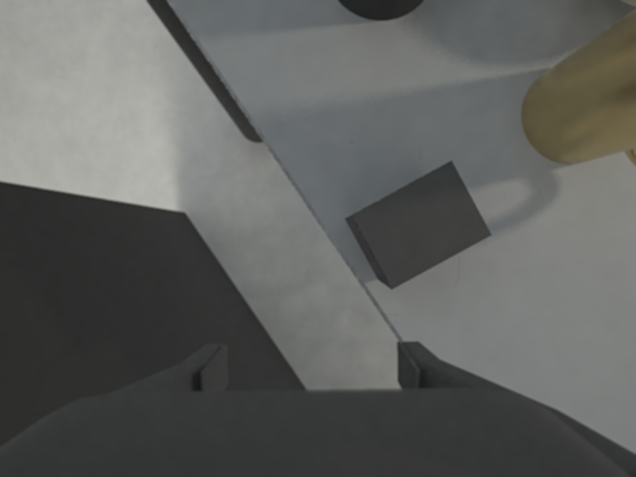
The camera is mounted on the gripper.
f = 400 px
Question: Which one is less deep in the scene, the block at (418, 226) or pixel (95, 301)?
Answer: The block at (418, 226) sits closer.

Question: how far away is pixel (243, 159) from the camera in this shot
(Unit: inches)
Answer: The depth is 36.7 inches.

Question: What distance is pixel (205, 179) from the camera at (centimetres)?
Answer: About 93.3 centimetres.

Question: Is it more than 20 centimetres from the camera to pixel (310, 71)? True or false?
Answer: True

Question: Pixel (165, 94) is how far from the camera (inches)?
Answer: Depth: 36.6 inches.

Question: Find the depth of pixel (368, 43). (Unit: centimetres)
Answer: The depth is 27.0 centimetres.

